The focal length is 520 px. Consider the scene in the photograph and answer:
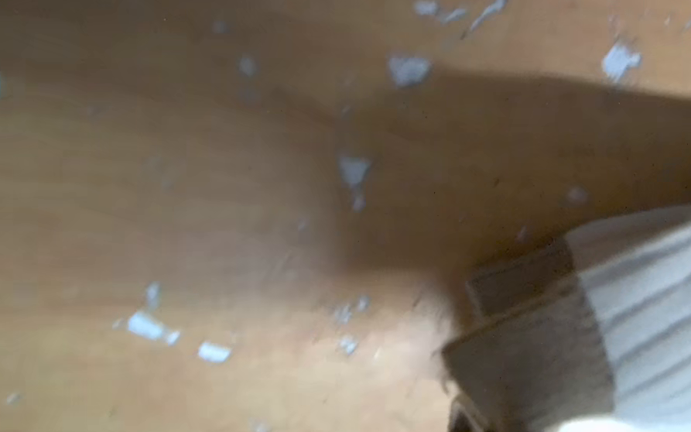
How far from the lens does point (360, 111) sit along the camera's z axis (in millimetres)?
120

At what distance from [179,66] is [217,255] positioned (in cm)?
4.1

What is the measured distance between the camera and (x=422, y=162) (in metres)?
0.123

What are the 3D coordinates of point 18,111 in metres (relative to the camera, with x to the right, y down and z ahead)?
(-0.064, -0.022, 0.129)

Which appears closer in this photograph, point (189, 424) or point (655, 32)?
point (655, 32)

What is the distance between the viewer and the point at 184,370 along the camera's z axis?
5.80 inches

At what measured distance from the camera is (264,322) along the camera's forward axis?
141mm

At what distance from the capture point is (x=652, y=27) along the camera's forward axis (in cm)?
10.6

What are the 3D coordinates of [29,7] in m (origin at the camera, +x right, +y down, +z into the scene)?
(-0.060, -0.040, 0.121)

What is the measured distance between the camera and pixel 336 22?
4.51 inches

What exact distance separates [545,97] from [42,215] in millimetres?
114

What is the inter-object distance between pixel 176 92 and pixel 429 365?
0.283 feet

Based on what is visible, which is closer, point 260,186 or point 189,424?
point 260,186

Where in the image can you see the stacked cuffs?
[543,338]

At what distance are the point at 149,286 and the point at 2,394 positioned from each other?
0.042 metres

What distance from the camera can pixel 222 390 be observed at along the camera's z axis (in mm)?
148

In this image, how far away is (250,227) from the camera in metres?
0.133
